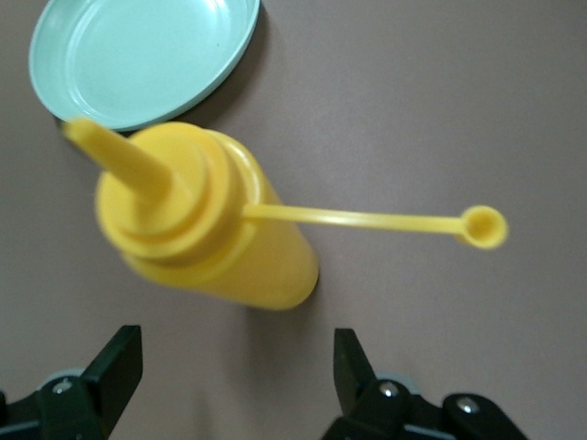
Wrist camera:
Say whether I should move up or down, in my camera's view, to point at the mint green plate at x=138, y=35.
up
Say whether I should move up or down, in my camera's view, to point at the yellow bottle at x=177, y=187.
up
The mint green plate at x=138, y=35 is to the right of the end effector, true?
nope
Along the gripper's axis, how far is the mint green plate at x=138, y=35 ahead of the jaws?
7.4 in
Looking at the gripper, is the yellow bottle at x=177, y=187 off to its left or its right?
left
